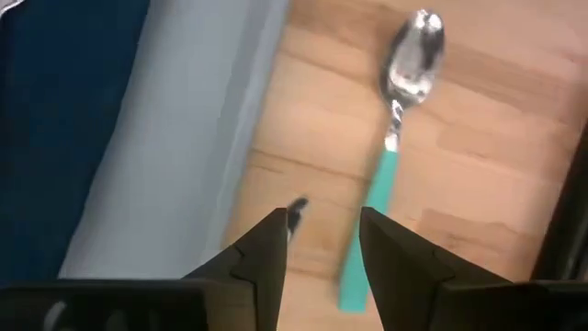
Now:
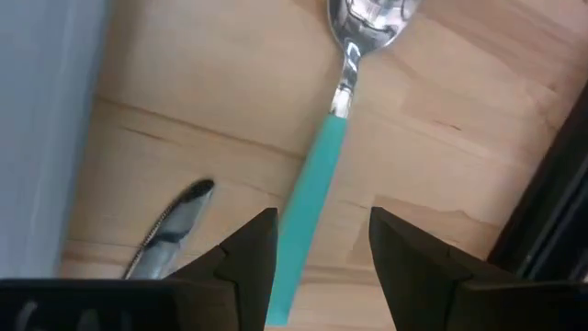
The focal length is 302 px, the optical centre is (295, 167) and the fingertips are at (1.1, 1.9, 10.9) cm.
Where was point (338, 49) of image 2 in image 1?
[387, 107]
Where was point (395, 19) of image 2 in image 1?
[424, 86]
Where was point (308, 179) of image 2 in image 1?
[374, 196]
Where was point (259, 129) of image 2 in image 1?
[338, 162]
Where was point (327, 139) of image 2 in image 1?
[384, 168]
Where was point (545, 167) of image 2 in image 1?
[569, 182]
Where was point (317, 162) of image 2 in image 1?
[378, 184]
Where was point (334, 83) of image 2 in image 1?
[386, 129]
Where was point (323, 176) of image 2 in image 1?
[385, 193]
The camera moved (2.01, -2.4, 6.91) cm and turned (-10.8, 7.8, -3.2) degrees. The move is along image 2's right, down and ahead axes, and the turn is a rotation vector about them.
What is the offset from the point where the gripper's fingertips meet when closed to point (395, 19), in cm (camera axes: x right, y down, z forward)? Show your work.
Match in image 1: (424, 86)
Lens distortion: small
With the camera's turn undone = (424, 86) rotated by (10.8, -7.8, 3.2) degrees = (391, 33)
Disparity in y = 33 - 19 = 14 px
Pixels from centre = 33 - 167 = -134 px
Depth = (focal length · move down - pixels from centre · move ahead) / disparity = (302 · (-2.4) - (-134) · 6.91) / 14 = (-724.8 - (-925.94)) / 14 = 201.14 / 14 = 14.4 cm
Right of the camera = (x - centre x) · depth / focal length = (395 - 295) · 14.4 / 302 = 4.8 cm
Down from the camera = (y - centre y) · depth / focal length = (19 - 167) · 14.4 / 302 = -7.1 cm
Offset = (right, down, depth) - fingertips = (4.8, -7.1, 14.4) - (1.1, 1.9, 10.9) = (3.7, -9.0, 3.5) cm
Is that point where the fingertips would close? no
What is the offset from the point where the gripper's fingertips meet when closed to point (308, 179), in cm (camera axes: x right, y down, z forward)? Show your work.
Match in image 1: (374, 196)
Lens distortion: small
With the camera's turn undone = (374, 196) rotated by (10.8, -7.8, 3.2) degrees = (331, 142)
Disparity in y = 142 - 179 = -37 px
Pixels from centre = 142 - 167 = -25 px
Depth = (focal length · move down - pixels from centre · move ahead) / disparity = (302 · (-2.4) - (-25) · 6.91) / (-37) = (-724.8 - (-172.75)) / (-37) = -552.05 / (-37) = 14.9 cm
Right of the camera = (x - centre x) · depth / focal length = (308 - 295) · 14.9 / 302 = 0.6 cm
Down from the camera = (y - centre y) · depth / focal length = (179 - 167) · 14.9 / 302 = 0.6 cm
Offset = (right, down, depth) - fingertips = (0.6, 0.6, 14.9) - (1.1, 1.9, 10.9) = (-0.5, -1.3, 4.0) cm
Is that point where the fingertips would close? no
